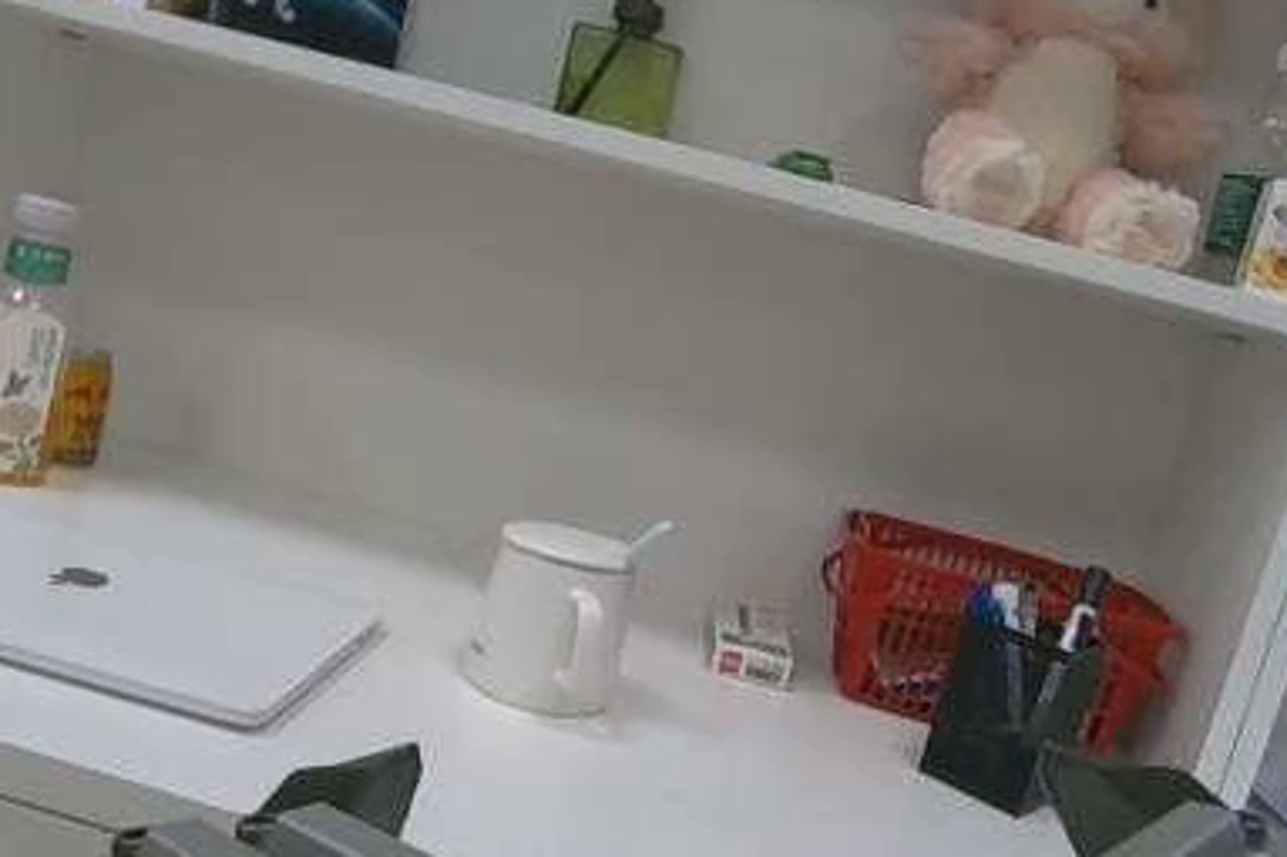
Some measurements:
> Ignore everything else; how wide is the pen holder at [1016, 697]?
3.6 inches
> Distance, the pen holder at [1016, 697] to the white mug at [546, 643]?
11.4 inches
